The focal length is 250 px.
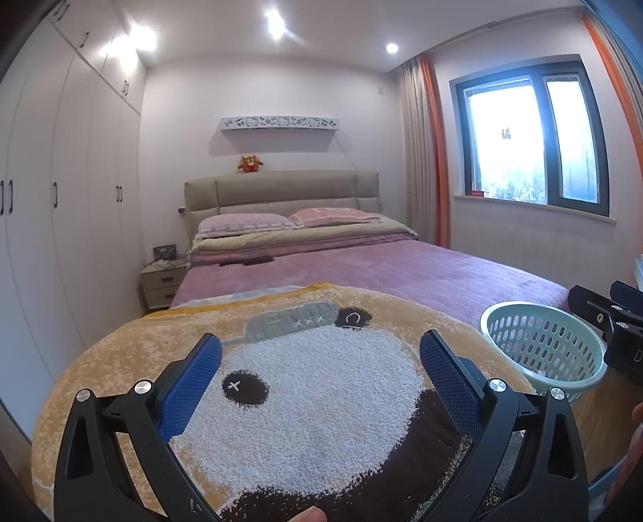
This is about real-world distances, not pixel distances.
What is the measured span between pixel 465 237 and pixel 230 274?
6.750ft

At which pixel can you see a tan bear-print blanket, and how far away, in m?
(305, 394), 0.213 m

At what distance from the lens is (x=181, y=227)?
1.995 m

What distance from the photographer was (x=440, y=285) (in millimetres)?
957

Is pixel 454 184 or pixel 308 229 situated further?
pixel 454 184

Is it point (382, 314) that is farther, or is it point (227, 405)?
point (382, 314)

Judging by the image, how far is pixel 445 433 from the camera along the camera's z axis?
0.494ft

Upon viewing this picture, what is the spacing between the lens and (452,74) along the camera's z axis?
1671mm

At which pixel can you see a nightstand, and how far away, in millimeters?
(162, 281), 1710 millimeters

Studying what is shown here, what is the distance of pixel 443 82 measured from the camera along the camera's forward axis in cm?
180.2

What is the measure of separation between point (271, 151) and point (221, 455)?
7.828ft

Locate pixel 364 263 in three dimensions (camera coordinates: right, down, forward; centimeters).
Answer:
(22.5, -0.9, 131.7)

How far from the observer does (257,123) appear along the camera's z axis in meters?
1.957

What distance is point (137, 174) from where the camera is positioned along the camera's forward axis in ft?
5.492

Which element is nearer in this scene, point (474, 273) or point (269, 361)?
point (269, 361)

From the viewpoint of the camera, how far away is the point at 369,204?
2.426 metres

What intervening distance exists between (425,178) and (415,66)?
4.439 ft

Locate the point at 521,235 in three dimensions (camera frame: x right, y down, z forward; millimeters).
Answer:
(1574, -239, 1479)

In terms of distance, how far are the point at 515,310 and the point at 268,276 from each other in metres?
1.014
